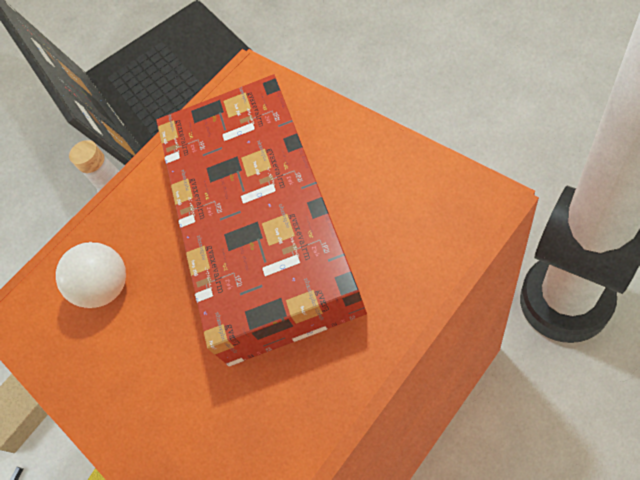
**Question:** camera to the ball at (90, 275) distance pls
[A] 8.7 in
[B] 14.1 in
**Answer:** B

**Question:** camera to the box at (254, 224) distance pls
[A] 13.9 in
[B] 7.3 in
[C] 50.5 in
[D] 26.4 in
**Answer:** A

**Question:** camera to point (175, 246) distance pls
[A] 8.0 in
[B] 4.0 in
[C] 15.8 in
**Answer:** C

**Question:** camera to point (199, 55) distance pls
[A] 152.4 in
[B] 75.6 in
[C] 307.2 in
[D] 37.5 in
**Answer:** D

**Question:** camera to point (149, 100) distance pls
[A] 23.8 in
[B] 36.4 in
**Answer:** B

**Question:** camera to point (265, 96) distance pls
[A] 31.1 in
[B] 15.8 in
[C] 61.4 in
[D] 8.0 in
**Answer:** B

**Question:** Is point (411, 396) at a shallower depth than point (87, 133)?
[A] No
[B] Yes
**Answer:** B

